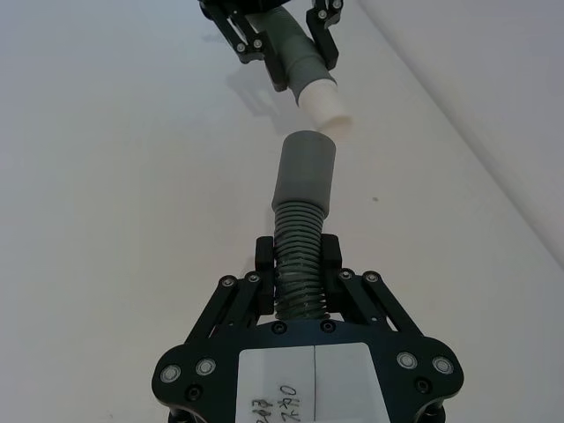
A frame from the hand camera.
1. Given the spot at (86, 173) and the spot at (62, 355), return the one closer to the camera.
The spot at (62, 355)
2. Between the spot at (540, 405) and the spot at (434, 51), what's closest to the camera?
The spot at (540, 405)
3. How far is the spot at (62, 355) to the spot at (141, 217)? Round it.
4 inches
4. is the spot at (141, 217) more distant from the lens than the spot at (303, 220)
Yes
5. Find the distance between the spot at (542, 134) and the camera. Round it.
14 inches
